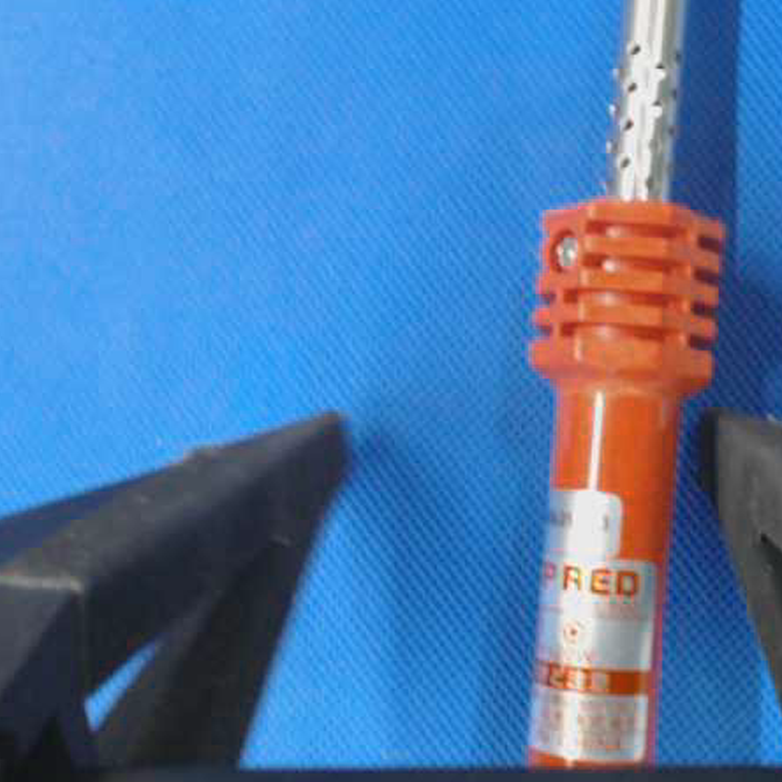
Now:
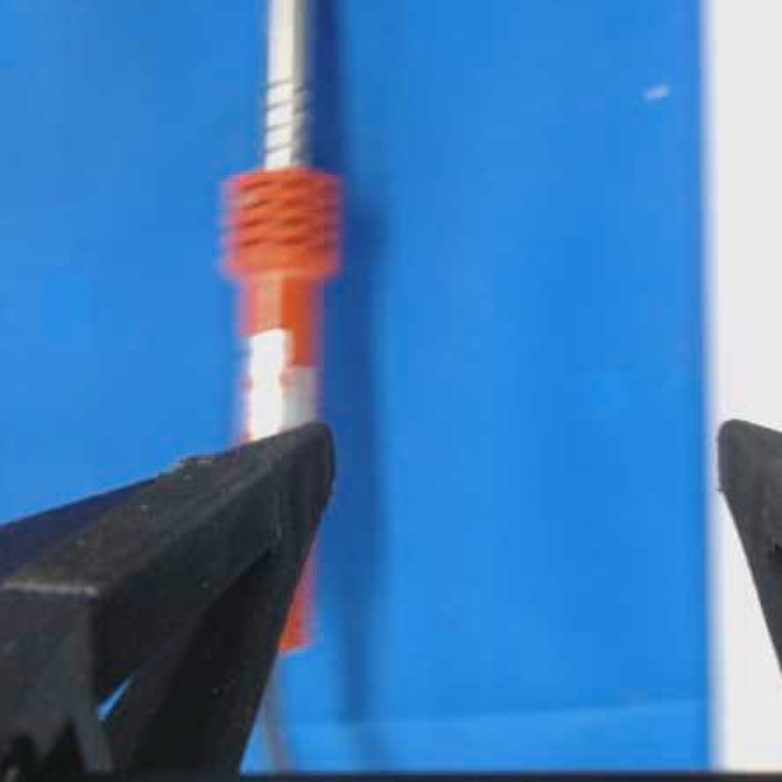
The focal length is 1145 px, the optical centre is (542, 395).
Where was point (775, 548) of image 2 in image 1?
on the gripper
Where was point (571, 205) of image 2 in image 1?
out of view
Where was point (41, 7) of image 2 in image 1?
out of view
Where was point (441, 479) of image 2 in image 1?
out of view
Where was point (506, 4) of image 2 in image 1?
out of view
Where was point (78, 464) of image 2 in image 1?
hidden
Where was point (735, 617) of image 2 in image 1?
out of view
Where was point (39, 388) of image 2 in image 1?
hidden
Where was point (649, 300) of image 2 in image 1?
out of view
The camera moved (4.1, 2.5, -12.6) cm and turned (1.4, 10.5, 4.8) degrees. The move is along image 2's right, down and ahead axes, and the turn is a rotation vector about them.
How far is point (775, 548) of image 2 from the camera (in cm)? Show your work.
In image 1: it moves with the camera, so can't triangulate
Estimated depth ≈ 13.5 cm
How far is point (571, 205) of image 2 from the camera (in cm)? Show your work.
In image 1: out of view, so can't triangulate
Estimated depth ≈ 28.8 cm
